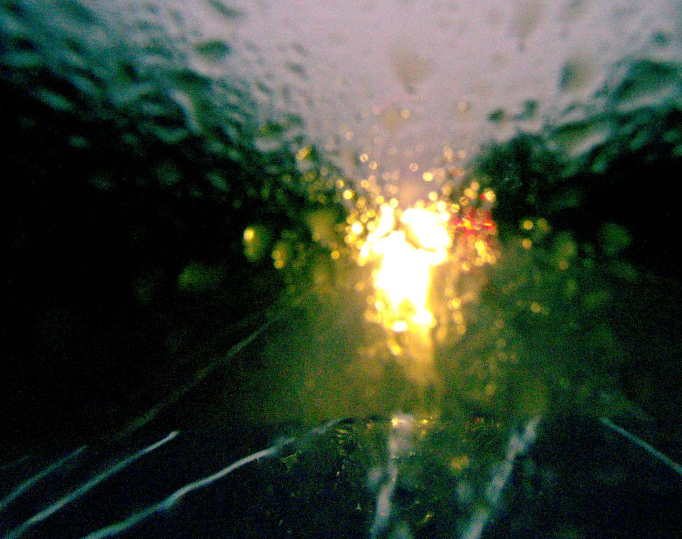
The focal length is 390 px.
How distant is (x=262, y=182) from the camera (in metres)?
30.5

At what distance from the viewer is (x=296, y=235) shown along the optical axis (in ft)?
87.6

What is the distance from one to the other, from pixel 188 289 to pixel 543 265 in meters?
11.5

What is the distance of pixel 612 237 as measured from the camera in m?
15.9

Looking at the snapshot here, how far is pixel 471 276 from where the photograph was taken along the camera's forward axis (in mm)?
10197

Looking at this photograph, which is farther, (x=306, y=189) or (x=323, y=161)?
(x=323, y=161)

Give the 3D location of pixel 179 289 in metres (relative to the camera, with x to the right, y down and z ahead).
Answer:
(-4.78, 0.53, 12.93)

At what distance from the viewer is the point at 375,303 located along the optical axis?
7762mm

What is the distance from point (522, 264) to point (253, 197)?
59.4 ft

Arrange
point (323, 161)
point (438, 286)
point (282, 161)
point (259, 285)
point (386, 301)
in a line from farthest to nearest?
1. point (323, 161)
2. point (282, 161)
3. point (259, 285)
4. point (438, 286)
5. point (386, 301)

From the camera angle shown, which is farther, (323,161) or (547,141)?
(323,161)

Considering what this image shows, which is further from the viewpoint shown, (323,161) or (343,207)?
(323,161)

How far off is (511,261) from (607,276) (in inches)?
155

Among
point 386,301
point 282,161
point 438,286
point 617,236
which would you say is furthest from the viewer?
point 282,161

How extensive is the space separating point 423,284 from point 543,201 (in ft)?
69.8

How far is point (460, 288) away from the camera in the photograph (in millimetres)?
8733

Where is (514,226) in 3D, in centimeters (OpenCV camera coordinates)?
(1458, -352, 3067)

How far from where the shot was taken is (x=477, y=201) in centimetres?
5459

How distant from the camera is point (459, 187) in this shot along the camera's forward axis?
240ft

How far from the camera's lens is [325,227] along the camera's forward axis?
3191cm

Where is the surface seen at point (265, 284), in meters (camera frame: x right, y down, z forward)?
(-2.00, 0.37, 11.31)

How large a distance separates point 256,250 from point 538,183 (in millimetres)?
19863

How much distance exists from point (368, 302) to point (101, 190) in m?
9.60
